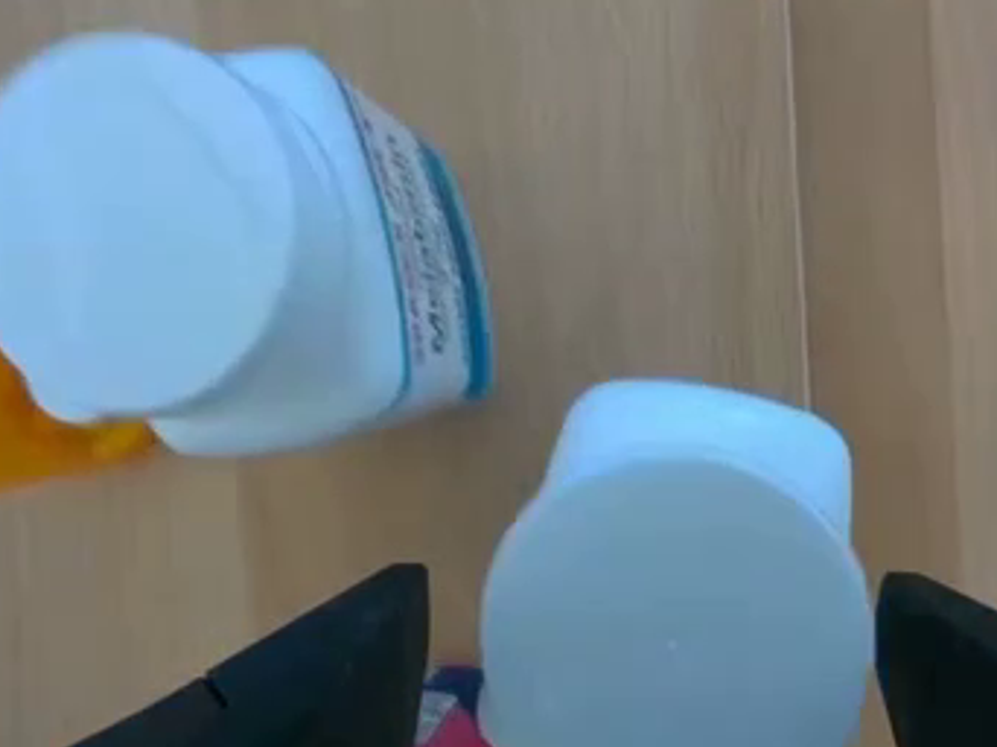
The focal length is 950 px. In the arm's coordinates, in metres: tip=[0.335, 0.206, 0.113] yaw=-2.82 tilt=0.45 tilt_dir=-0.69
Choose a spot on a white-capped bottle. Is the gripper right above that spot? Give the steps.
White-capped bottle: at (680, 631)
Spot straight below the gripper: (657, 613)
Gap right in the image ≈ 0.004 m
Gap up in the image ≈ 0.001 m
Image right, in the arm's axes = (cos(yaw), sin(yaw)) = (cos(-2.82), sin(-2.82)) = (-0.949, -0.316)
Image up, in the arm's axes = (-sin(yaw), cos(yaw)) = (0.316, -0.949)
Move = gap right × image right + gap up × image up = 0.004 × (-0.949, -0.316) + 0.001 × (0.316, -0.949) = (-0.003, -0.002) m
Goal = tip + move = (0.335, 0.206) + (-0.003, -0.002) = (0.332, 0.204) m
Distance to move = √((-0.003)² + (-0.002)²) = 0.004 m
Lined up (within 0.02 m)? 0.004 < 0.02, so yes
